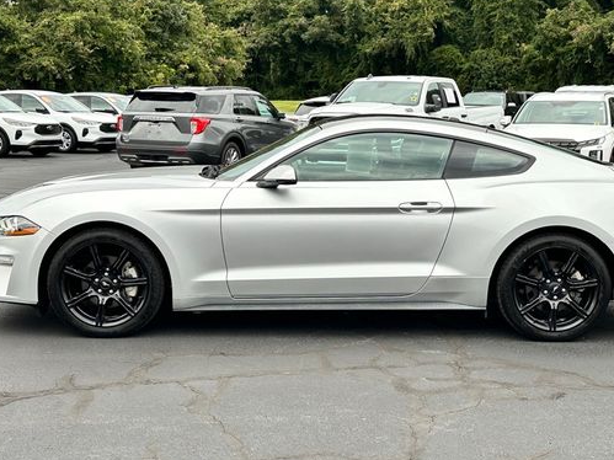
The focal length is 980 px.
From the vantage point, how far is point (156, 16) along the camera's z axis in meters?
43.7

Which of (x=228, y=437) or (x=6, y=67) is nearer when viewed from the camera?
(x=228, y=437)

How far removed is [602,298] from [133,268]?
3064 mm

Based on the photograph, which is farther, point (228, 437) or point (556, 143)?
point (556, 143)

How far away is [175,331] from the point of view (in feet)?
21.9

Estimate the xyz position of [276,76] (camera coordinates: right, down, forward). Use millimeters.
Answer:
(-2205, -10999, 70049)

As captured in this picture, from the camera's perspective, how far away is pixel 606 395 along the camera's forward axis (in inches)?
208

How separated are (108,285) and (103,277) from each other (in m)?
0.06

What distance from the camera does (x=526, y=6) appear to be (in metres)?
62.6

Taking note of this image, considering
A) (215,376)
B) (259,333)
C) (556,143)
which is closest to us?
(215,376)

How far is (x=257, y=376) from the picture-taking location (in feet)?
18.4

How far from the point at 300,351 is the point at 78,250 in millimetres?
1583

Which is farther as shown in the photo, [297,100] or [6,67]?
[297,100]

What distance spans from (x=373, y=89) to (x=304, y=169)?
12.5m

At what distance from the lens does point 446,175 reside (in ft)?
21.2

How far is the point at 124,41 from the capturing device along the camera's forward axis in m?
37.1

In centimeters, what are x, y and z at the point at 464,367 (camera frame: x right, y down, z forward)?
(94, 82, 583)

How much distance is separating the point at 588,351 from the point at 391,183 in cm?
166

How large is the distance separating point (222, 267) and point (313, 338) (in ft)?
2.57

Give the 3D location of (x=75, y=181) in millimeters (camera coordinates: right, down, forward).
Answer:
(-1615, -340, 6872)

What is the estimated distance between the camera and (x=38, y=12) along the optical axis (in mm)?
39017

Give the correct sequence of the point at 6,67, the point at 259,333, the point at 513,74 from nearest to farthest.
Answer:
1. the point at 259,333
2. the point at 6,67
3. the point at 513,74

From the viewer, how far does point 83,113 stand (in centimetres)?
2619
